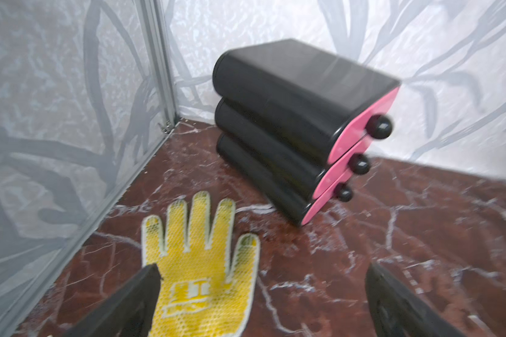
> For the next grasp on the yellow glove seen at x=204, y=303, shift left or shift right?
left
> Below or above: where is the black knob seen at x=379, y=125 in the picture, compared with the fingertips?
above
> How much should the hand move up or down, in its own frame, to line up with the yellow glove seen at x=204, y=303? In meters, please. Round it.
down by 0.15
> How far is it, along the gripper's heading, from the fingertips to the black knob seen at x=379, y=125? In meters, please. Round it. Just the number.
0.17
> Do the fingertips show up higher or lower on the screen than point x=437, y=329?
higher
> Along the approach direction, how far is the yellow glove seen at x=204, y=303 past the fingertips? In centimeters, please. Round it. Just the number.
7
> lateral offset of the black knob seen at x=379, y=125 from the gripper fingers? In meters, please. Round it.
right by 0.14
